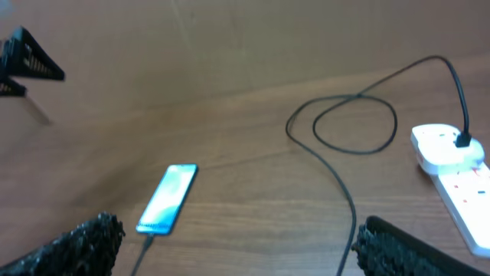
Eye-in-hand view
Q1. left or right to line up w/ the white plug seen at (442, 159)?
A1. I'd say right.

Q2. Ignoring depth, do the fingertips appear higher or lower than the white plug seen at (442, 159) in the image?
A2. The fingertips are lower in the image.

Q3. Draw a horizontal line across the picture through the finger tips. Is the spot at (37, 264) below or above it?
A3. In the picture, the spot at (37, 264) is below the finger tips.

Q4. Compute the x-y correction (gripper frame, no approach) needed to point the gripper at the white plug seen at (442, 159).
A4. It's 26.8 cm to the right and 9.4 cm down in the gripper's frame.

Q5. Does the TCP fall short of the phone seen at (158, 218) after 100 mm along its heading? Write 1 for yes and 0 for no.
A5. 1

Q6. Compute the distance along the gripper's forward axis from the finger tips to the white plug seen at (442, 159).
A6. Roughly 21.9 cm ahead of the tips.

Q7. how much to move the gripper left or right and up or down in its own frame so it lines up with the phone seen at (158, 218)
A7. The in-plane displacement from the gripper axis to the phone seen at (158, 218) amounts to 15.6 cm to the left and 25.3 cm down.

